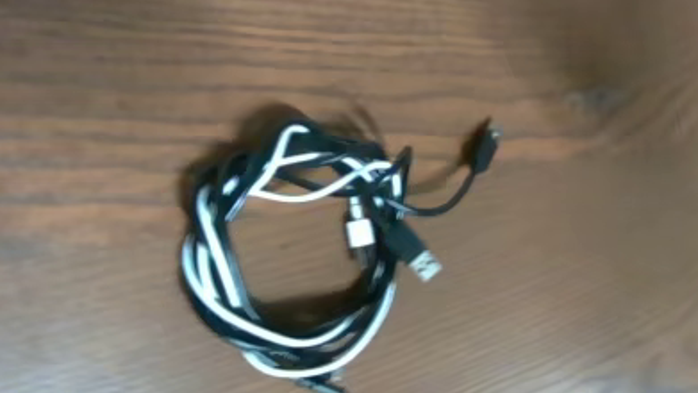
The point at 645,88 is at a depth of 51.2 cm.
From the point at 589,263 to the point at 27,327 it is 38.3 cm.
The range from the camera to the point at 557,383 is 41.4 cm.
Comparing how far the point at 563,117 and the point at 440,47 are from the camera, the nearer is the point at 440,47.
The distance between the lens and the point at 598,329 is 44.9 cm.
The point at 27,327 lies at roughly 21.9 cm from the camera.
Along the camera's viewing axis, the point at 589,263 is 44.5 cm out.
